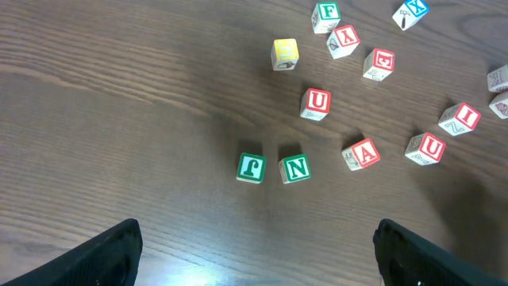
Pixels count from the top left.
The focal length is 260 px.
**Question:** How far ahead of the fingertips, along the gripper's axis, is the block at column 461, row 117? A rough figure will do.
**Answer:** Around 25 centimetres to go.

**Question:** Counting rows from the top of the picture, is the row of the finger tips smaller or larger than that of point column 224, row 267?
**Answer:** The row number is smaller for the finger tips.

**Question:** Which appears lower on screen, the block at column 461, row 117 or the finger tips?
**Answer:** In the image, the finger tips appear lower than the block at column 461, row 117.

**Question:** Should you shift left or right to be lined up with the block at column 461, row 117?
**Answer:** Should be right.

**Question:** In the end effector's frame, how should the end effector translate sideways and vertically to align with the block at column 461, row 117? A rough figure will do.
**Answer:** Move the gripper 28 centimetres right and 5 centimetres down.

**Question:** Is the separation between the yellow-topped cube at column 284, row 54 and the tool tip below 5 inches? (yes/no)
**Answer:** No

